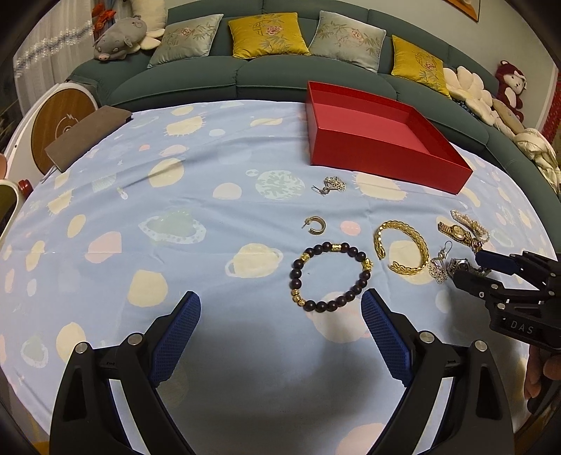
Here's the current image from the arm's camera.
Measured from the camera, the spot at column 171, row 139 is 10.8 in away.
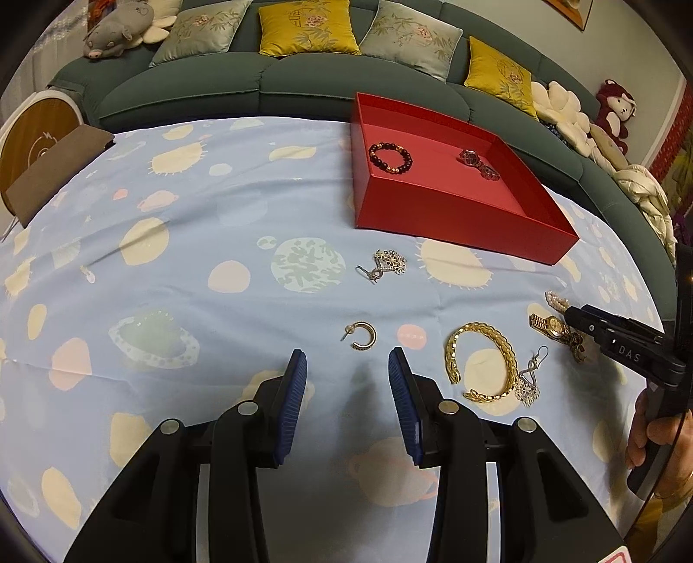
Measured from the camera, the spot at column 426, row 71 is 32.9 in away.
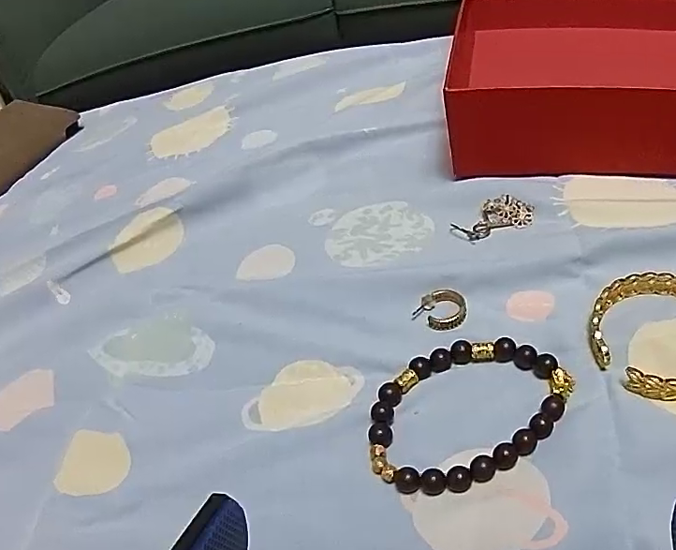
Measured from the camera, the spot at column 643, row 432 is 6.3 in away.
